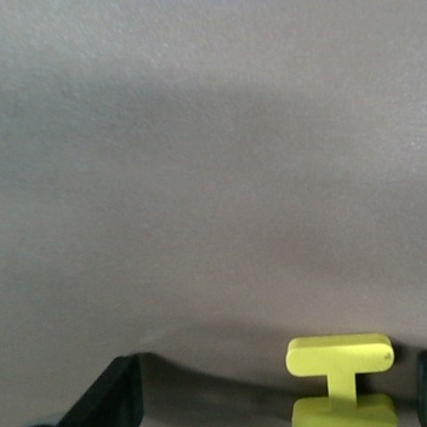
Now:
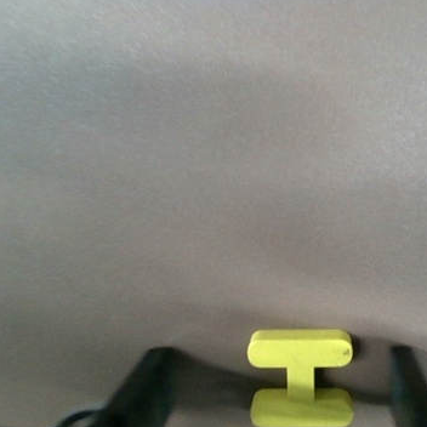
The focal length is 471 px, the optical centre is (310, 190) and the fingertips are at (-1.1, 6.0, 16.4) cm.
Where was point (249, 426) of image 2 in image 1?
out of view
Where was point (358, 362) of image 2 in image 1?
[399, 366]
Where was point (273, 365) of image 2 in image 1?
[313, 373]
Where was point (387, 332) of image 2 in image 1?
out of view
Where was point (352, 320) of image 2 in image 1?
[391, 323]
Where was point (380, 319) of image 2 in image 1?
[419, 320]
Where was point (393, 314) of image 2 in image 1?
out of view
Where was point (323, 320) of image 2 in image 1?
[361, 325]
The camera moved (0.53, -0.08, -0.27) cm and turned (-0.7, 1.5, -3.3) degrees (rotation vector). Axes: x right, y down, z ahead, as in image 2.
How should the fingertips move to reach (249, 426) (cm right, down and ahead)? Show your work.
Match in image 1: out of view, so can't triangulate
Depth by eye ≈ 15.2 cm
Right of the camera = (x - centre x) · depth / focal length = (249 - 310) · 15.2 / 471 = -2.0 cm
Down from the camera = (y - centre y) · depth / focal length = (426 - 190) · 15.2 / 471 = 7.6 cm
Offset = (right, down, depth) - fingertips = (-2.0, 7.6, 15.2) - (-1.1, 6.0, 16.4) = (-0.9, 1.6, -1.2) cm
Between the fingers? maybe
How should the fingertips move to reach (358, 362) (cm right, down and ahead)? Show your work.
Match in image 1: (399, 366)
Lens distortion: small
With the camera's turn undone = (399, 366) rotated by (0.7, -1.5, 3.3) degrees = (376, 363)
Disparity in x = 376 - 358 = 18 px
Pixels from centre = 376 - 310 = 66 px
Depth = (focal length · move right - pixels from centre · move ahead) / disparity = (471 · 0.53 - 66 · (-0.27)) / 18 = (249.63 - (-17.82)) / 18 = 267.45 / 18 = 14.9 cm
Right of the camera = (x - centre x) · depth / focal length = (358 - 310) · 14.9 / 471 = 1.5 cm
Down from the camera = (y - centre y) · depth / focal length = (362 - 190) · 14.9 / 471 = 5.4 cm
Offset = (right, down, depth) - fingertips = (1.5, 5.4, 14.9) - (-1.1, 6.0, 16.4) = (2.6, -0.6, -1.5) cm
Between the fingers? maybe
